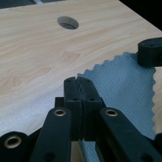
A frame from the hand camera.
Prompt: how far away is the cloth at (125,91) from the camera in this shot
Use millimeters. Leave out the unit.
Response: 161

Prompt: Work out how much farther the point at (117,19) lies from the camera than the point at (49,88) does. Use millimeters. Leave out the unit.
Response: 198

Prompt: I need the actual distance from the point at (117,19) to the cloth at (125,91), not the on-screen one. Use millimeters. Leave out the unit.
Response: 309

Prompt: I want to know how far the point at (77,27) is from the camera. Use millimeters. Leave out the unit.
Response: 331

